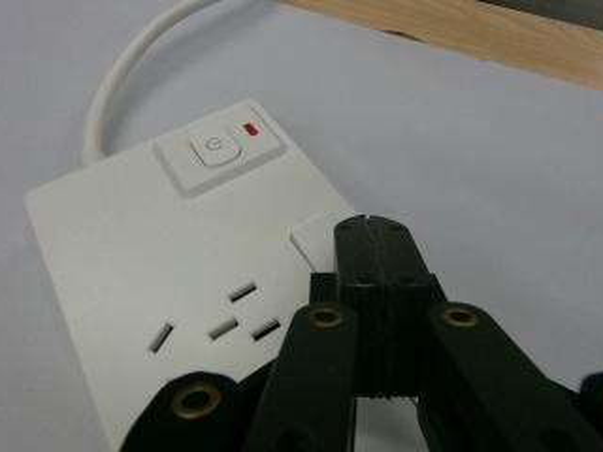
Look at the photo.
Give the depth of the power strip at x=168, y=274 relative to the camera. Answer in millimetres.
115
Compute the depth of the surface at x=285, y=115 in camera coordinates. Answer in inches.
7.3
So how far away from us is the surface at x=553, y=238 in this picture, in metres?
0.144
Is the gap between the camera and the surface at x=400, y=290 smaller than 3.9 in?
yes
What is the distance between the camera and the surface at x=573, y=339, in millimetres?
123
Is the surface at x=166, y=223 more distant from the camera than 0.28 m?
no
